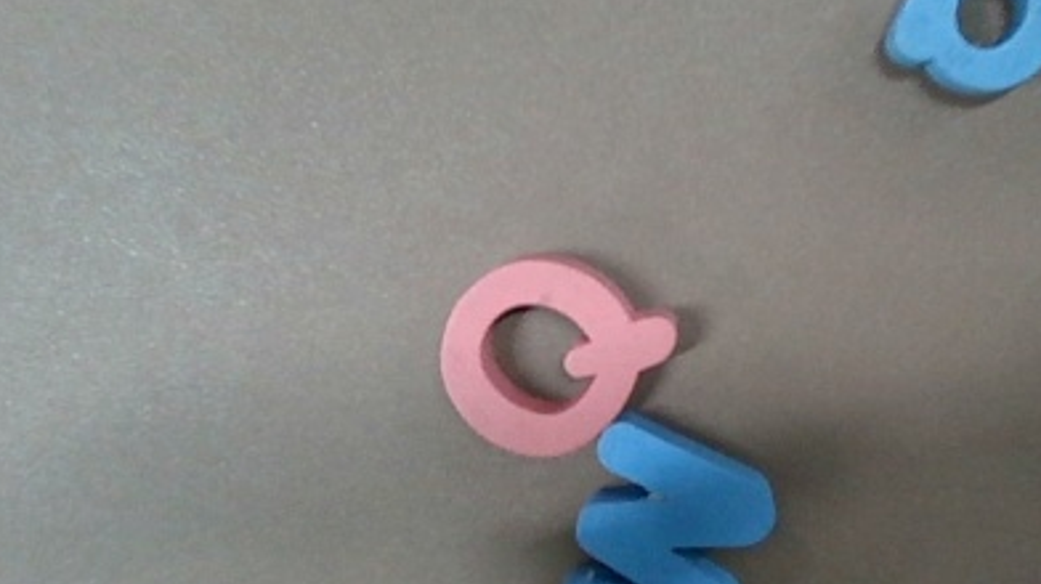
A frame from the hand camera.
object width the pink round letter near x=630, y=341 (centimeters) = 3
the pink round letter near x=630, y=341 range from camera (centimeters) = 16
